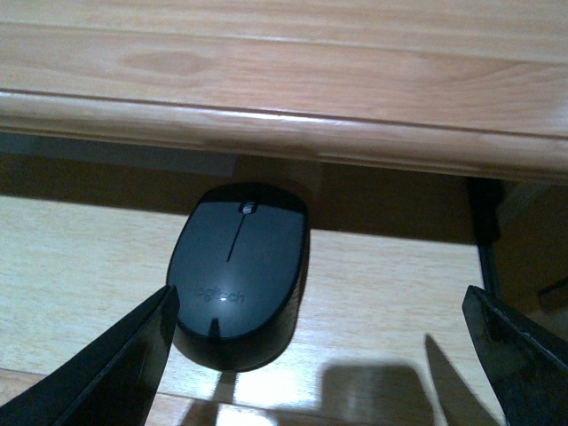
Measured from the camera, the point at [390, 316] is 168 millimeters away.
In the comparison between the point at [421, 230] and the point at [100, 37], the closer to the camera is the point at [100, 37].
The z-distance from the camera to the point at [295, 378] is 155 millimeters.
Comparing the point at [177, 303] and the point at [290, 266], the more distant object is the point at [290, 266].
The distance between the lens and the point at [392, 83] is 136 millimeters.
The direct distance between the point at [100, 37] and the point at [290, 266] works out to 131 millimeters.
